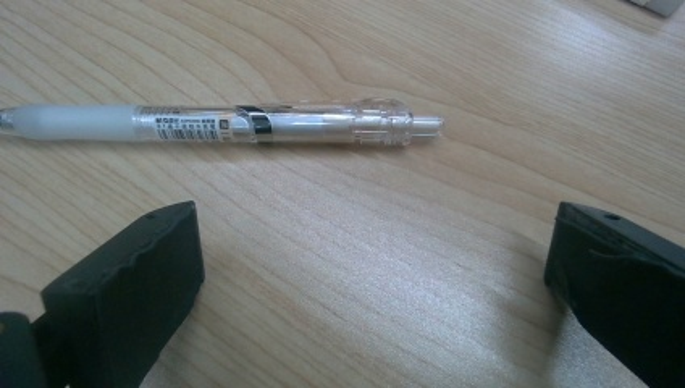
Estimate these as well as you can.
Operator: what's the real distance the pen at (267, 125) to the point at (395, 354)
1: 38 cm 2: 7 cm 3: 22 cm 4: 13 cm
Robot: 2
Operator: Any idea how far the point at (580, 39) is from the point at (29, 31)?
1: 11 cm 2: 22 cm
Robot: 2
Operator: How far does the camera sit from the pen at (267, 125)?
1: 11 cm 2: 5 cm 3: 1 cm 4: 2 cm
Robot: 1
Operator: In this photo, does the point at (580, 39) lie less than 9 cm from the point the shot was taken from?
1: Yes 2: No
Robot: 2
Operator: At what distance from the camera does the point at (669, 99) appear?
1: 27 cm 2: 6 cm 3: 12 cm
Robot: 3
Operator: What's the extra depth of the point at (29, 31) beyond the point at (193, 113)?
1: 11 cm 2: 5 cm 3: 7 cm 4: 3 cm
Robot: 4
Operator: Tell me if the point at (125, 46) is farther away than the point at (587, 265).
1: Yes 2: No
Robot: 1
